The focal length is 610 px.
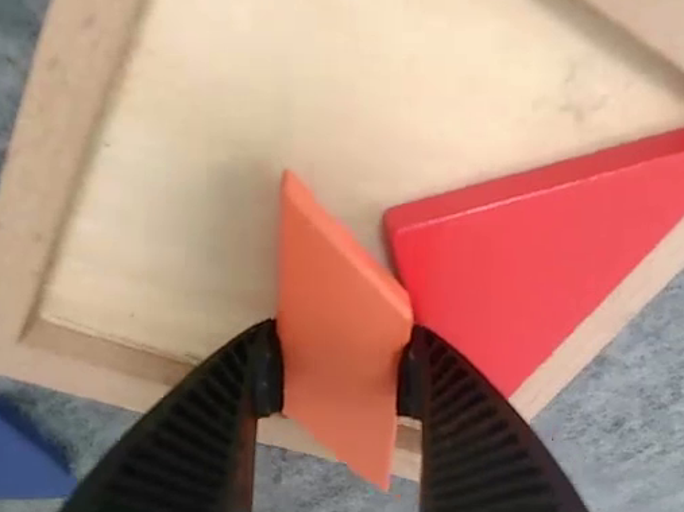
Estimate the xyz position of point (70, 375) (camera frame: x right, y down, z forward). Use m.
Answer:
(-0.060, 0.026, 0.138)

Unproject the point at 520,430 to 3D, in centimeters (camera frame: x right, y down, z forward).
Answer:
(2.7, 2.7, 9.4)

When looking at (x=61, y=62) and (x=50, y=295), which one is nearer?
(x=61, y=62)

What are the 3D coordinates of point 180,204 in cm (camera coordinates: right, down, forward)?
(-3.2, -1.0, 12.1)

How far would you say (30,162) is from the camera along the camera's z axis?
0.106 metres

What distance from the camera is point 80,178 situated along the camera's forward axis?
112 millimetres

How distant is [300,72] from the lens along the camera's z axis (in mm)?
107

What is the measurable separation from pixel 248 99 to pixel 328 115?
0.015 metres

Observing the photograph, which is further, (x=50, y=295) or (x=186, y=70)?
(x=50, y=295)

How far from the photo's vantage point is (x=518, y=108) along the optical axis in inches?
4.63

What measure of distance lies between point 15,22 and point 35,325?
65 millimetres

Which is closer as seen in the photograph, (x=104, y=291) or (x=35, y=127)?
(x=35, y=127)

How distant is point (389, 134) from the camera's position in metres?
0.117

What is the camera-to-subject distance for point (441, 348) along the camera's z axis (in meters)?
0.114

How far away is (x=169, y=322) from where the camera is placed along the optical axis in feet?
0.456

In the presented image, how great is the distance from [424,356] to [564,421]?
0.100 metres

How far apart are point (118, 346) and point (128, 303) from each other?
0.013m

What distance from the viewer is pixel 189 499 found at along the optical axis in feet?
0.271

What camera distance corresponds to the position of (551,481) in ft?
0.279

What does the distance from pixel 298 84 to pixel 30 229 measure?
0.186 ft

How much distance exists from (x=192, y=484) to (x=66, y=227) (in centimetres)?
6.0
